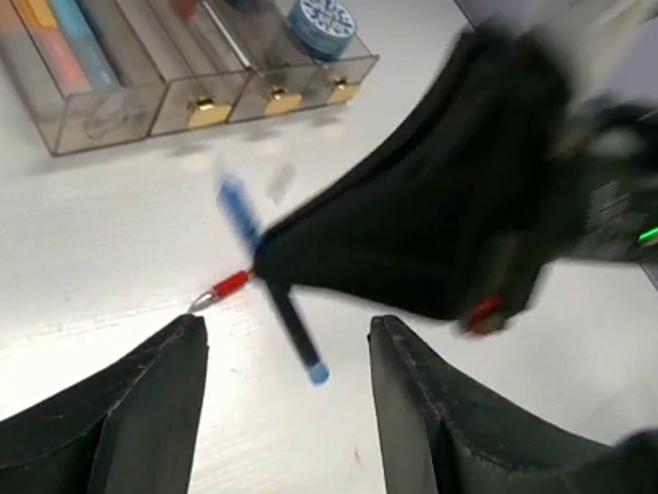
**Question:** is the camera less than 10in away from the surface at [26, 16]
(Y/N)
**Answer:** N.

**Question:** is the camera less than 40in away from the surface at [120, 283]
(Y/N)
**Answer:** Y.

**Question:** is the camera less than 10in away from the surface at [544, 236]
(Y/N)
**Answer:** Y.

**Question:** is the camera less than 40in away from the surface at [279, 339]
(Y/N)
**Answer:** Y.

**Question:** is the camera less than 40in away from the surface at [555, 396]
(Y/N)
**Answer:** Y.

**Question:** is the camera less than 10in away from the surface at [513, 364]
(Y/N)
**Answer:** N.

